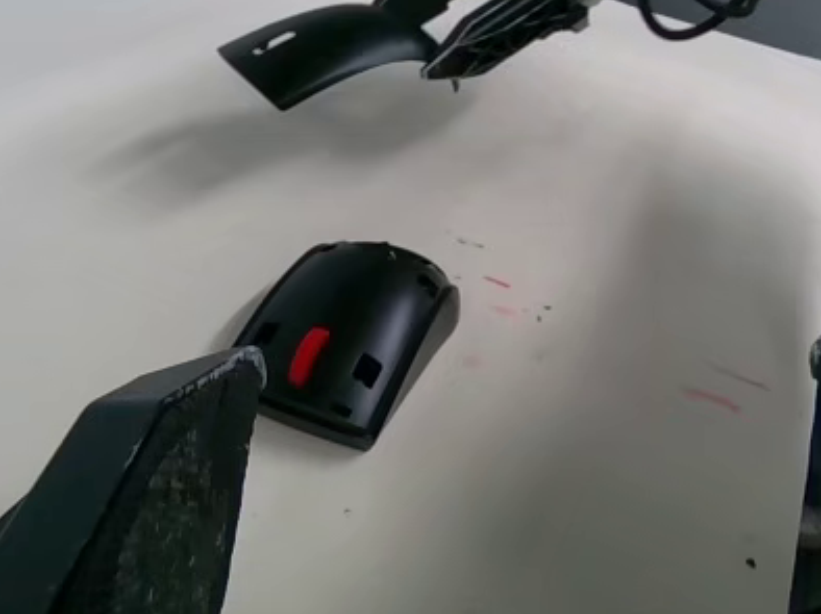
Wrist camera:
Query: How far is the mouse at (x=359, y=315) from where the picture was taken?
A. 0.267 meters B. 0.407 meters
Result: A
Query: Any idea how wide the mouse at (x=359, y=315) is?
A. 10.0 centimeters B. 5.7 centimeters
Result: B
